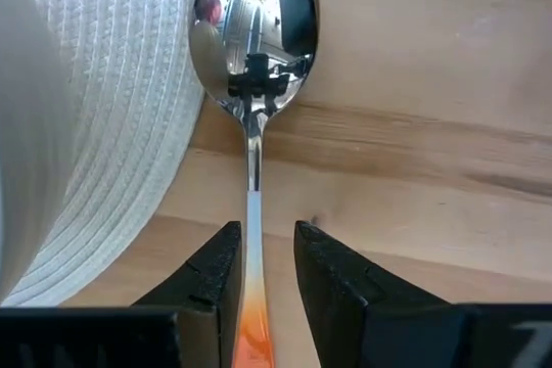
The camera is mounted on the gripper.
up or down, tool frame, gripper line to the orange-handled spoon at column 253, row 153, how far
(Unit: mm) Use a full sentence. Looking through the wrist camera, the vertical separation between the gripper's forward line and the orange-handled spoon at column 253, row 153 is 25 millimeters up.
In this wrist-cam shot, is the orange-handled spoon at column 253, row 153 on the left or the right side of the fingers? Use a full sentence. Aligning the TCP with the orange-handled spoon at column 253, row 153 requires a shift to the left.
